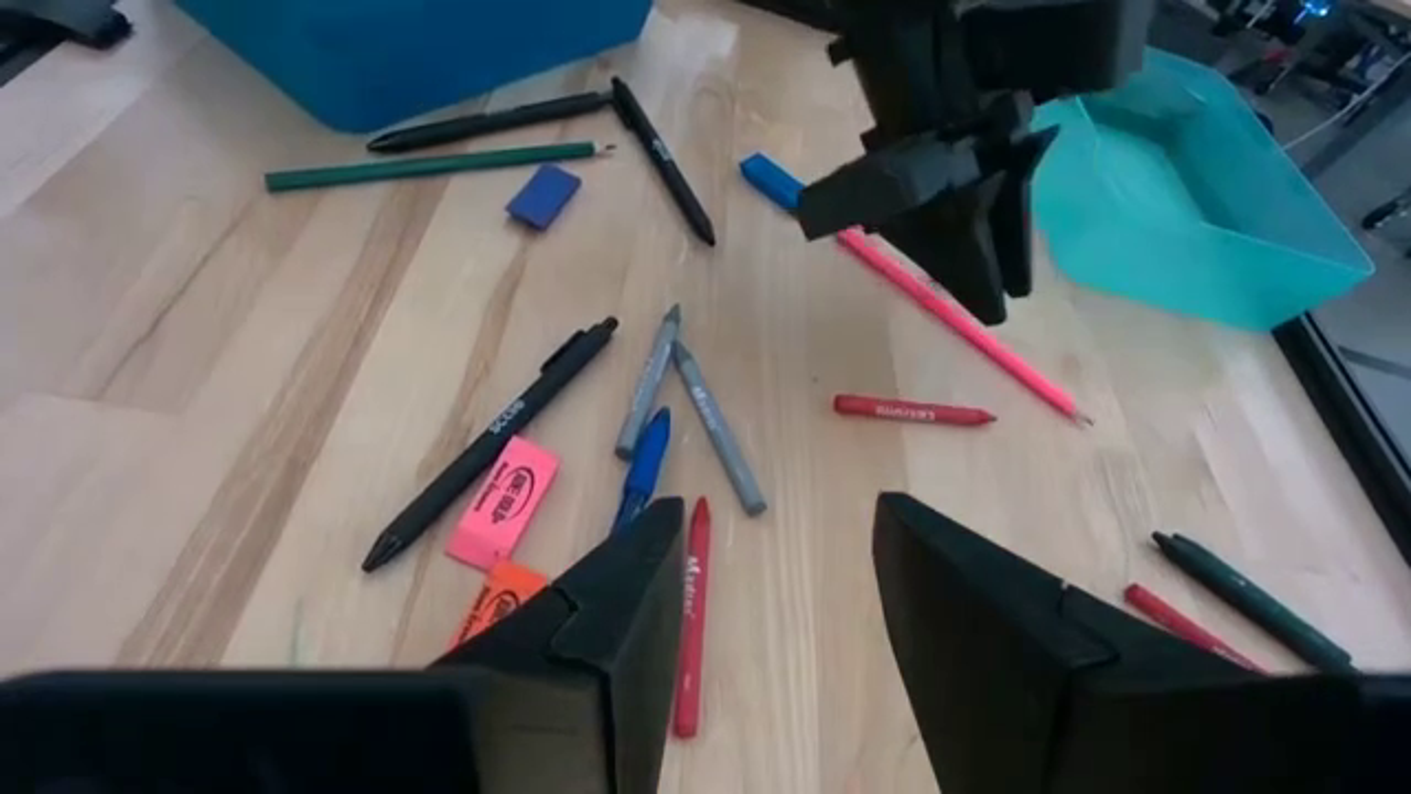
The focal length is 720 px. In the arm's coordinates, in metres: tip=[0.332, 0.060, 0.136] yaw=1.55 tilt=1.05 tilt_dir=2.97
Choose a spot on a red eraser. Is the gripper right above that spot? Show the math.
Red eraser: at (492, 526)
Going straight down, the gripper lands at: (620, 747)
Offset right in the picture: about -0.051 m
Offset up in the picture: about 0.067 m
Picture right, in the arm's axes = (cos(yaw), sin(yaw)) = (cos(1.55), sin(1.55)) = (0.021, 1.000)
Picture up, in the arm's axes = (-sin(yaw), cos(yaw)) = (-1.000, 0.021)
Move = offset right * picture right + offset up * picture up = -0.051 * (0.021, 1.000) + 0.067 * (-1.000, 0.021) = (-0.068, -0.050) m
Goal = tip + move = (0.332, 0.060) + (-0.068, -0.050) = (0.264, 0.010) m
Distance to move = sqrt((-0.068)^2 + (-0.050)^2) = 0.084 m
Lined up (within 0.02 m)? 0.084 >= 0.02, so no
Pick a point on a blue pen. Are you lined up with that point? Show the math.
Blue pen: at (649, 453)
Going straight down, the gripper lands at: (620, 747)
Offset right in the picture: about 0.002 m
Offset up in the picture: about 0.105 m
Picture right, in the arm's axes = (cos(yaw), sin(yaw)) = (cos(1.55), sin(1.55)) = (0.021, 1.000)
Picture up, in the arm's axes = (-sin(yaw), cos(yaw)) = (-1.000, 0.021)
Move = offset right * picture right + offset up * picture up = 0.002 * (0.021, 1.000) + 0.105 * (-1.000, 0.021) = (-0.105, 0.004) m
Goal = tip + move = (0.332, 0.060) + (-0.105, 0.004) = (0.227, 0.064) m
Distance to move = sqrt((-0.105)^2 + 0.004^2) = 0.105 m
Lined up (within 0.02 m)? 0.105 >= 0.02, so no
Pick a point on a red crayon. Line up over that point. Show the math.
Red crayon: at (849, 404)
Going straight down, the gripper lands at: (620, 747)
Offset right in the picture: about 0.094 m
Offset up in the picture: about 0.151 m
Picture right, in the arm's axes = (cos(yaw), sin(yaw)) = (cos(1.55), sin(1.55)) = (0.021, 1.000)
Picture up, in the arm's axes = (-sin(yaw), cos(yaw)) = (-1.000, 0.021)
Move = offset right * picture right + offset up * picture up = 0.094 * (0.021, 1.000) + 0.151 * (-1.000, 0.021) = (-0.149, 0.097) m
Goal = tip + move = (0.332, 0.060) + (-0.149, 0.097) = (0.183, 0.157) m
Distance to move = sqrt((-0.149)^2 + 0.097^2) = 0.178 m
Lined up before the move (within 0.02 m)? 0.178 >= 0.02, so no
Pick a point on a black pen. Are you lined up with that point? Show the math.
Black pen: at (589, 340)
Going straight down, the gripper lands at: (620, 747)
Offset right in the picture: about -0.027 m
Offset up in the picture: about 0.156 m
Picture right, in the arm's axes = (cos(yaw), sin(yaw)) = (cos(1.55), sin(1.55)) = (0.021, 1.000)
Picture up, in the arm's axes = (-sin(yaw), cos(yaw)) = (-1.000, 0.021)
Move = offset right * picture right + offset up * picture up = -0.027 * (0.021, 1.000) + 0.156 * (-1.000, 0.021) = (-0.157, -0.024) m
Goal = tip + move = (0.332, 0.060) + (-0.157, -0.024) = (0.175, 0.036) m
Distance to move = sqrt((-0.157)^2 + (-0.024)^2) = 0.159 m
Lined up (within 0.02 m)? 0.159 >= 0.02, so no
